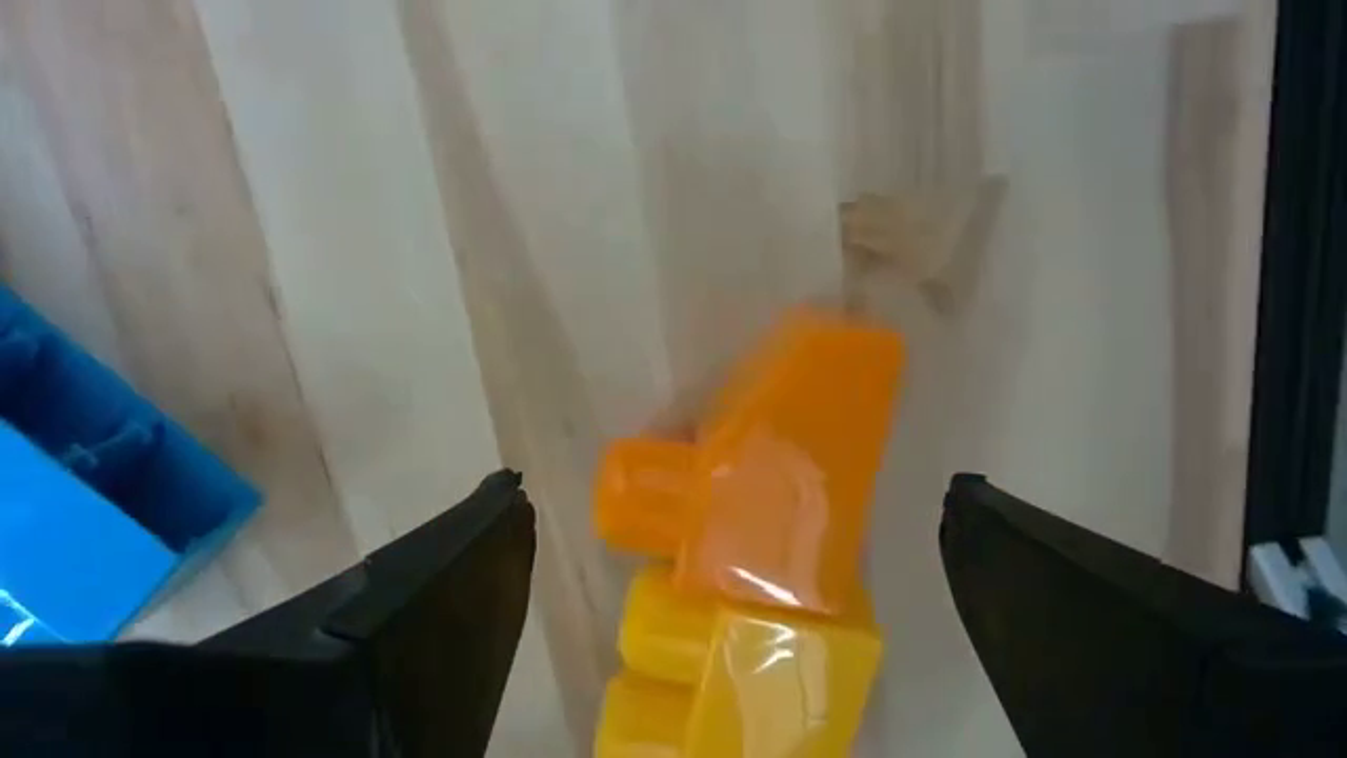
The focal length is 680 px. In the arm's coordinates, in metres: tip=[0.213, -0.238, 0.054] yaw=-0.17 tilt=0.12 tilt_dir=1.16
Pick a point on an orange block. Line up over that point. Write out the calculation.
Orange block: at (741, 502)
Where the gripper would land: (725, 443)
Error right in the image ~ 0.003 m
Error up in the image ~ -0.012 m
Image right, in the arm's axes = (cos(yaw), sin(yaw)) = (cos(-0.17), sin(-0.17)) = (0.986, -0.169)
Image up, in the arm's axes = (-sin(yaw), cos(yaw)) = (0.169, 0.986)
Move = error right * image right + error up * image up = 0.003 * (0.986, -0.169) + (-0.012) * (0.169, 0.986) = (0.001, -0.012) m
Target = tip + move = (0.213, -0.238) + (0.001, -0.012) = (0.214, -0.250) m
Length of the move = sqrt(0.001**2 + (-0.012)**2) = 0.012 m
Lined up before moving (within 0.02 m)? 0.012 < 0.02, so yes
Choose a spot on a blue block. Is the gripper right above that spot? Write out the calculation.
Blue block: at (156, 508)
Where the gripper would land: (725, 443)
Error right in the image ~ -0.136 m
Error up in the image ~ -0.022 m
Image right, in the arm's axes = (cos(yaw), sin(yaw)) = (cos(-0.17), sin(-0.17)) = (0.986, -0.169)
Image up, in the arm's axes = (-sin(yaw), cos(yaw)) = (0.169, 0.986)
Move = error right * image right + error up * image up = -0.136 * (0.986, -0.169) + (-0.022) * (0.169, 0.986) = (-0.138, 0.001) m
Target = tip + move = (0.213, -0.238) + (-0.138, 0.001) = (0.075, -0.237) m
Length of the move = sqrt((-0.138)**2 + 0.001**2) = 0.138 m
Lined up (within 0.02 m)? 0.138 >= 0.02, so no
